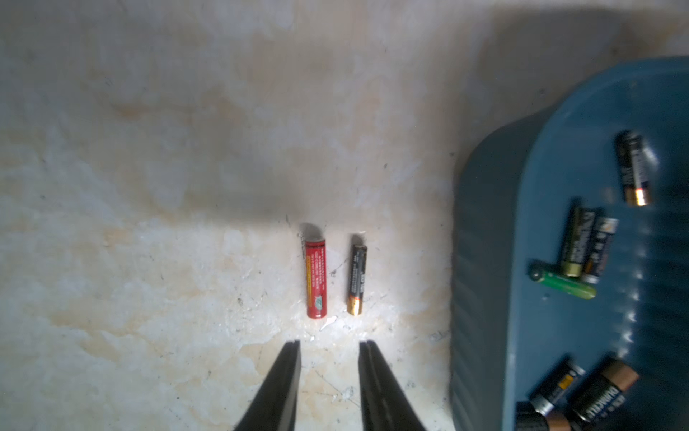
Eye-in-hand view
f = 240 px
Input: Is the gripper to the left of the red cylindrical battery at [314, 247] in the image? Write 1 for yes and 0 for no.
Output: 0
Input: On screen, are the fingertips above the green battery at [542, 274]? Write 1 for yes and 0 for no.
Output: 0.
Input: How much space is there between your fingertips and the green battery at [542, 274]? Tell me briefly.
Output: Something like 0.151 m.
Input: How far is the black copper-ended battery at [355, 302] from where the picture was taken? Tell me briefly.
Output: Approximately 0.157 m.
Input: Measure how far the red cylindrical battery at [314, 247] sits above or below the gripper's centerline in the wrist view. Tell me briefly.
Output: Moving 0.006 m up aligns it.
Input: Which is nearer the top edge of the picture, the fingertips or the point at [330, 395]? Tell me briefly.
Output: The fingertips are closer to the top edge than the point at [330, 395].
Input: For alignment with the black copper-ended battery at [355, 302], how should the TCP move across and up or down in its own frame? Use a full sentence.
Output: The gripper should go 0.013 m to the right and 0.030 m down.
